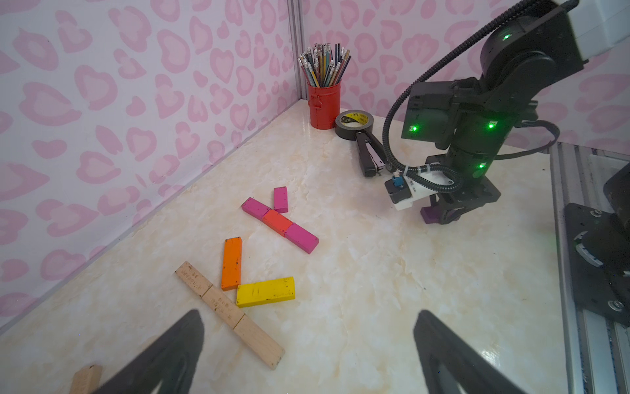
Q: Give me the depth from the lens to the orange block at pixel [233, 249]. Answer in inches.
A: approximately 15.8 inches
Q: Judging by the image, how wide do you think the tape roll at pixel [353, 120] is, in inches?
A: approximately 3.9 inches
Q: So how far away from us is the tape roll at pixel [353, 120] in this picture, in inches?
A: approximately 24.9 inches
